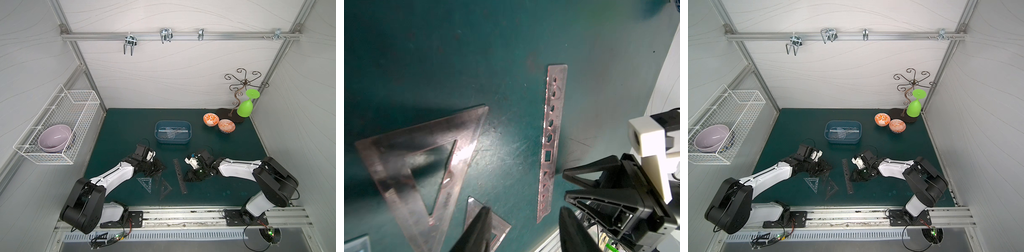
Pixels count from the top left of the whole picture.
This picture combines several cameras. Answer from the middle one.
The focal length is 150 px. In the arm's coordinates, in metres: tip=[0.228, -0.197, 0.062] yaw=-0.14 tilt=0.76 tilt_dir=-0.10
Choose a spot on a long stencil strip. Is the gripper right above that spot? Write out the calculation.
Long stencil strip: pixel (552, 144)
Where the gripper would land: (484, 173)
Error right in the picture: about 0.091 m
Error up in the picture: about -0.010 m (measured parallel to the ground, though from here the point appears above the landing spot)
Picture right, in the arm's axes = (cos(yaw), sin(yaw)) = (cos(-0.14), sin(-0.14)) = (0.990, -0.140)
Picture up, in the arm's axes = (-sin(yaw), cos(yaw)) = (0.140, 0.990)
Move = error right * picture right + error up * picture up = 0.091 * (0.990, -0.140) + (-0.010) * (0.140, 0.990) = (0.089, -0.023) m
Target = tip + move = (0.228, -0.197) + (0.089, -0.023) = (0.317, -0.220) m
Distance to move = sqrt(0.089^2 + (-0.023)^2) = 0.092 m
Lined up (within 0.02 m)? 0.092 >= 0.02, so no
